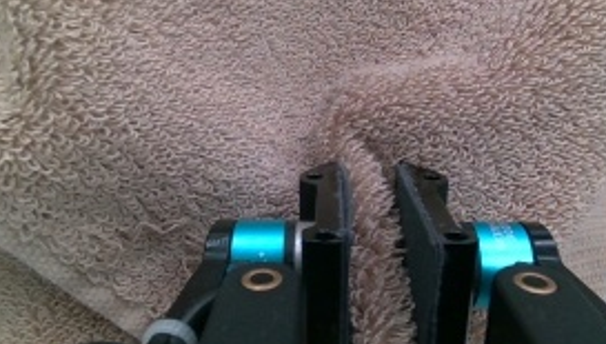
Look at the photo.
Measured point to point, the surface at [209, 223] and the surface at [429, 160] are 54 mm apart.
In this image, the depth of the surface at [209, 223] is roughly 100 mm.
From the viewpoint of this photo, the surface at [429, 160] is 116 mm away.
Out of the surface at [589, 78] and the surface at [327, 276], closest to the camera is the surface at [327, 276].
